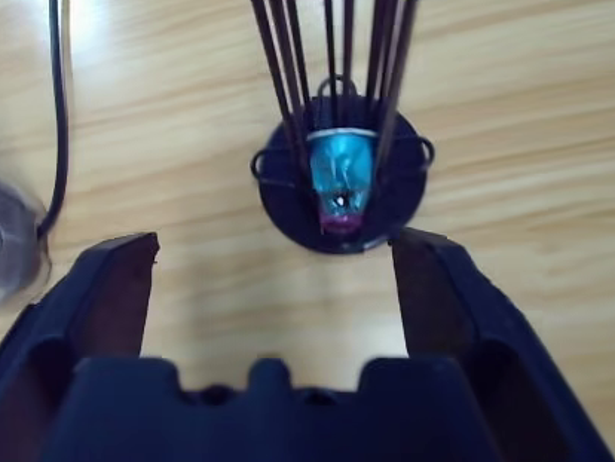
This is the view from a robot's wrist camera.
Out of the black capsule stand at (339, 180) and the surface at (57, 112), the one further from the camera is the surface at (57, 112).
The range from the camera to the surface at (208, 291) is 29.5 cm.
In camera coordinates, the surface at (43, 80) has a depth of 34.4 cm.
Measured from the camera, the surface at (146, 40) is 34.5 cm away.
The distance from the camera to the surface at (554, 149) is 30.3 cm.
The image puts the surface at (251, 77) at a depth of 33.1 cm.
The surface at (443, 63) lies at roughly 32.3 cm from the camera.
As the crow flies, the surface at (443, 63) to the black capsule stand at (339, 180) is 15.3 cm.
